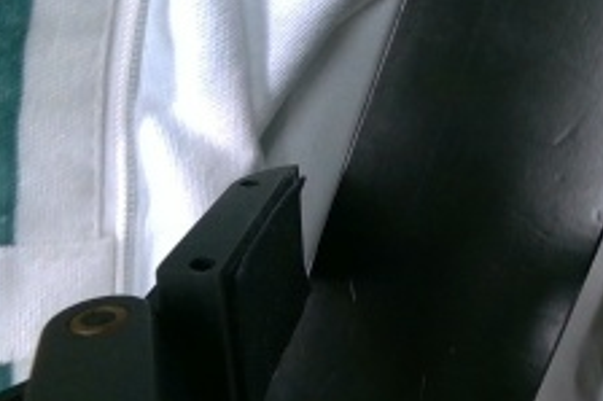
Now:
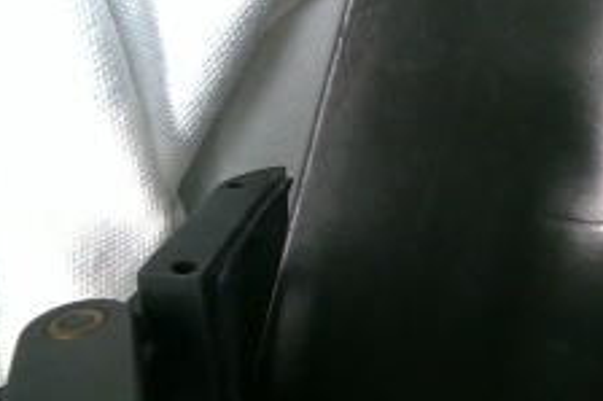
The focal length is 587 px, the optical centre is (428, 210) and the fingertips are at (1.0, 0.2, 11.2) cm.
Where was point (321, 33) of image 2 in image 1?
[376, 30]
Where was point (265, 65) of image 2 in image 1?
[332, 53]
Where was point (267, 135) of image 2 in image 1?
[326, 109]
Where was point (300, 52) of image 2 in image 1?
[358, 47]
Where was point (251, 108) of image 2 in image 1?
[319, 84]
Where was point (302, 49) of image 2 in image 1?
[360, 45]
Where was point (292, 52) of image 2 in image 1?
[352, 47]
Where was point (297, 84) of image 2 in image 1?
[352, 72]
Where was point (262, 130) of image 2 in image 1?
[323, 103]
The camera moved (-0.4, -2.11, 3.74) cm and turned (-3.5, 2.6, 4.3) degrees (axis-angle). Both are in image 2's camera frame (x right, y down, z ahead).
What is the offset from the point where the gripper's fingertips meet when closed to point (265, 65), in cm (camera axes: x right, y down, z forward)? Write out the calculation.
In image 1: (332, 53)
Lens distortion: small
With the camera's turn undone = (332, 53) rotated by (3.5, -2.6, -4.3) degrees = (289, 21)
Parallax in y = 21 - 65 = -44 px
Pixels from centre = 21 - 210 = -189 px
Depth = (focal length × move down - pixels from centre × move ahead) / parallax = (587 × (-2.11) - (-189) × 3.74) / (-44) = (-1238.57 - (-706.86)) / (-44) = -531.71 / (-44) = 12.1 cm
Right of the camera = (x - centre x) × depth / focal length = (265 - 428) × 12.1 / 587 = -3.4 cm
Down from the camera = (y - centre y) × depth / focal length = (65 - 210) × 12.1 / 587 = -3.0 cm
Offset = (right, down, depth) - fingertips = (-3.4, -3.0, 12.1) - (1.0, 0.2, 11.2) = (-4.4, -3.2, 0.9) cm
If I closed now, would that point be between the fingertips? no
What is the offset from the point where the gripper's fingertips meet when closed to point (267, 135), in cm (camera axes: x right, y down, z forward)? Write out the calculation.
In image 1: (326, 109)
Lens distortion: small
With the camera's turn undone = (326, 109) rotated by (3.5, -2.6, -4.3) degrees = (288, 80)
Parallax in y = 80 - 135 = -55 px
Pixels from centre = 80 - 210 = -130 px
Depth = (focal length × move down - pixels from centre × move ahead) / parallax = (587 × (-2.11) - (-130) × 3.74) / (-55) = (-1238.57 - (-486.2)) / (-55) = -752.37 / (-55) = 13.7 cm
Right of the camera = (x - centre x) × depth / focal length = (267 - 428) × 13.7 / 587 = -3.8 cm
Down from the camera = (y - centre y) × depth / focal length = (135 - 210) × 13.7 / 587 = -1.8 cm
Offset = (right, down, depth) - fingertips = (-3.8, -1.8, 13.7) - (1.0, 0.2, 11.2) = (-4.8, -2.0, 2.5) cm
If I closed now, would that point be between the fingertips? no
